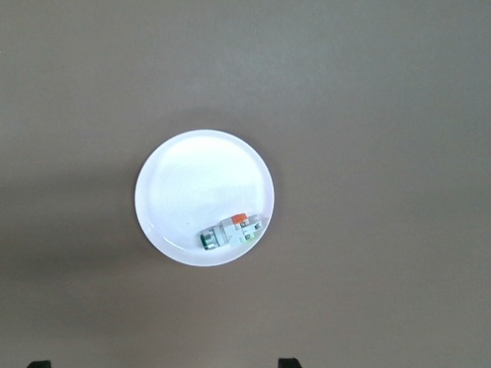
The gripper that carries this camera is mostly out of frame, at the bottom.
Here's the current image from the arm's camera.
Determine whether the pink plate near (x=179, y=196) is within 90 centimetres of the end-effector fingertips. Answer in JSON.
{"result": true}
